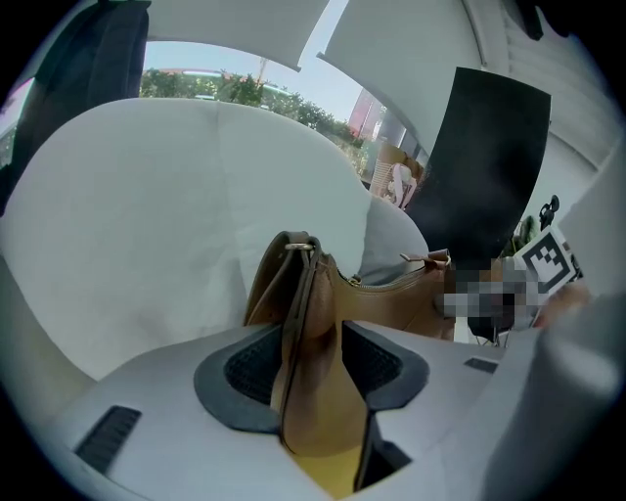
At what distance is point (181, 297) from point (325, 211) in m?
0.160

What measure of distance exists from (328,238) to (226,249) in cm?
10.9

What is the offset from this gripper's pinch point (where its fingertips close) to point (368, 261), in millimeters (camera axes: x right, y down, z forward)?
(81, -35, 124)

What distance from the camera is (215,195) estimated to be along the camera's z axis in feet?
0.326

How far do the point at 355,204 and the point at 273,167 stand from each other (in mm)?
129

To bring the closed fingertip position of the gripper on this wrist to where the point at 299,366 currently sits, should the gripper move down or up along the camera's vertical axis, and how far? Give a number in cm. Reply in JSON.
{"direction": "down", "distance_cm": 2.6}

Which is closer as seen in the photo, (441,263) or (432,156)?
(441,263)

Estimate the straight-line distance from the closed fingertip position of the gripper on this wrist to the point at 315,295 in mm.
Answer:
32

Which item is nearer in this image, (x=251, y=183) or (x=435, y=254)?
(x=251, y=183)

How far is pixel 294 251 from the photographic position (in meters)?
0.101

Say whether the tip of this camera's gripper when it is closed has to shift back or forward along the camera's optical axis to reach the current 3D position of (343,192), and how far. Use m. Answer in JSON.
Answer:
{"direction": "forward", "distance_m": 0.078}

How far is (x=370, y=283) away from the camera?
9.11 inches

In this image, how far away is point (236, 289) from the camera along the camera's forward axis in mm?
111

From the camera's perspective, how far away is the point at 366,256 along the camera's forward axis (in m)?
0.235

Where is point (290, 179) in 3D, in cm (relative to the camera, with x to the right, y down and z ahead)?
(-2.4, -7.1, 13.9)

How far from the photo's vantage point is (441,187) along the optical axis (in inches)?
14.88

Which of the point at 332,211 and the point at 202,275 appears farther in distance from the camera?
the point at 332,211

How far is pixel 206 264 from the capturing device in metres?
0.096

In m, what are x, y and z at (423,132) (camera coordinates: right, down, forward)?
(0.638, -0.692, 0.605)

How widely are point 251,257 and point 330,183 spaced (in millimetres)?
126

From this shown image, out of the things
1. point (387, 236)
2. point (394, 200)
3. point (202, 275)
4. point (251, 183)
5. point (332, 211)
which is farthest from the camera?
point (394, 200)

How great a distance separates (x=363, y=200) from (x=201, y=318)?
251mm

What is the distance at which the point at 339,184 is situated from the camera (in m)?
0.183

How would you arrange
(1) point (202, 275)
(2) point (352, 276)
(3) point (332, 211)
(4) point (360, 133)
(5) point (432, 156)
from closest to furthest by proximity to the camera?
(1) point (202, 275), (3) point (332, 211), (2) point (352, 276), (5) point (432, 156), (4) point (360, 133)

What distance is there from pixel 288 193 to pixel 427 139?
1.022 meters

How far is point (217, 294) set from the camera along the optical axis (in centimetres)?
10.1

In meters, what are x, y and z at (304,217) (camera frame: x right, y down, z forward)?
(-0.010, -0.034, 0.150)
